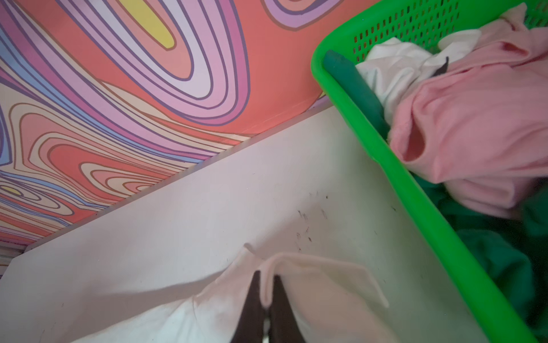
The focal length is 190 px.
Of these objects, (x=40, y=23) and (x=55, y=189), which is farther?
(x=55, y=189)

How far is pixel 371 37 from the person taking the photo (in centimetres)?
25.1

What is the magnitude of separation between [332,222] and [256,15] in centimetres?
26.7

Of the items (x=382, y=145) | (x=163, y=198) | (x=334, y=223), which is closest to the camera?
(x=382, y=145)

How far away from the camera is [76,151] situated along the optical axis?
36.8cm

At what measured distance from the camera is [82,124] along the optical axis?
33.1 centimetres

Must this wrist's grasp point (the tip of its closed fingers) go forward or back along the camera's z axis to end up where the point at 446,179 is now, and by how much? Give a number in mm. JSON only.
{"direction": "forward", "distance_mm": 48}

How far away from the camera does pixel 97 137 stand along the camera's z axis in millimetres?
353

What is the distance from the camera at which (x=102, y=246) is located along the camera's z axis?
1.283 ft

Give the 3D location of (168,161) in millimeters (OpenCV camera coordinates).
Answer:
(-207, -18, 417)

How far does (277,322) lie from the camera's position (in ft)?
0.20

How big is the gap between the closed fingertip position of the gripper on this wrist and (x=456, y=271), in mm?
100

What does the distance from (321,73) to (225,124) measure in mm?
204

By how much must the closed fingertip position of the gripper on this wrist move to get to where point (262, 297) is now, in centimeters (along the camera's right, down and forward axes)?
(0.1, -0.4, -2.0)

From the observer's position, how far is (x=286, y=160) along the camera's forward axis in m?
0.30

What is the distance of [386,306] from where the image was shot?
167mm

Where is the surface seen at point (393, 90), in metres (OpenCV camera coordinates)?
(0.126, -0.072, 0.185)

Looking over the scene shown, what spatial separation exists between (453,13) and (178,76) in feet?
1.25

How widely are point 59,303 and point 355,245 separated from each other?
0.53 m

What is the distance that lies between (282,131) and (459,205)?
0.24m

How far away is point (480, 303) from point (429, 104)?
0.13 m

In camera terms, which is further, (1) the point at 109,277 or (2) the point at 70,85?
(1) the point at 109,277

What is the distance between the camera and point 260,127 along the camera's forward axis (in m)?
0.38

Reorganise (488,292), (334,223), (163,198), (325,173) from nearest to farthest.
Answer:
(488,292)
(334,223)
(325,173)
(163,198)

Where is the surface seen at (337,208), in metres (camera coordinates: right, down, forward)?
(0.090, 0.044, 0.233)

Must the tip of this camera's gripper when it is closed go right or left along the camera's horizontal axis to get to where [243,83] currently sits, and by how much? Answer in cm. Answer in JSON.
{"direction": "left", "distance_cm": 3.2}

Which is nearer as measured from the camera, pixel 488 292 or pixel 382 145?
pixel 488 292
